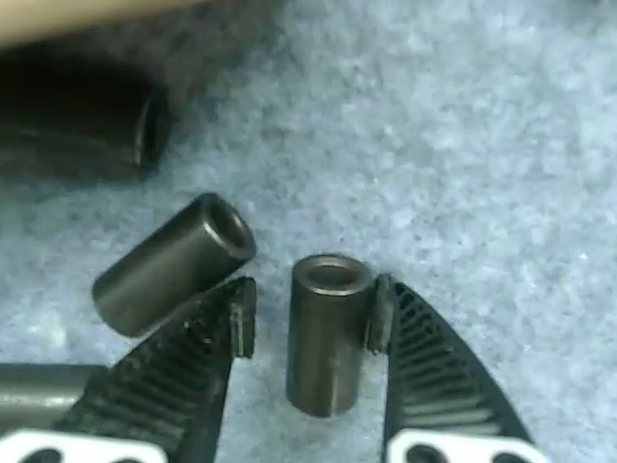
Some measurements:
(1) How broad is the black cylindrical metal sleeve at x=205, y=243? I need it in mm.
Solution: 16
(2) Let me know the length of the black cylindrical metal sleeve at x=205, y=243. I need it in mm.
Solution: 37
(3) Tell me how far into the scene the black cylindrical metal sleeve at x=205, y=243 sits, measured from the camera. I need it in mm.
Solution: 104
